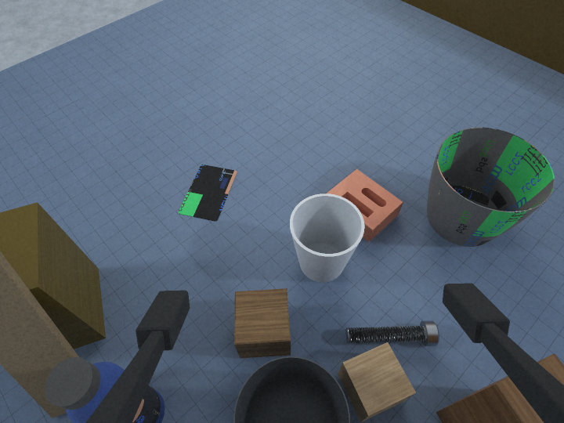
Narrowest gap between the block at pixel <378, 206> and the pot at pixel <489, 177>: 2.9 cm
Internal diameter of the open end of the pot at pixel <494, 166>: 11.5 cm
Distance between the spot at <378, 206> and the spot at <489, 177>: 14.7 cm
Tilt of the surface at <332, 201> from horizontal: 82 deg
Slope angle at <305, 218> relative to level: 82 deg
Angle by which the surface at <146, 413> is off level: 90 deg
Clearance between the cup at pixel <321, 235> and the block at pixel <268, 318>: 3.5 cm
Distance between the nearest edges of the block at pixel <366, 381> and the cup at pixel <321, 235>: 8.6 cm
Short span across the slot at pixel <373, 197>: 1.2 cm
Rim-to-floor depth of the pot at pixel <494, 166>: 8.8 cm
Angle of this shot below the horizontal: 56 deg
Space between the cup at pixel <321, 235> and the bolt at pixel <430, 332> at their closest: 5.7 cm
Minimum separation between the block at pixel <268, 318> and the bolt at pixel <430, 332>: 5.8 cm
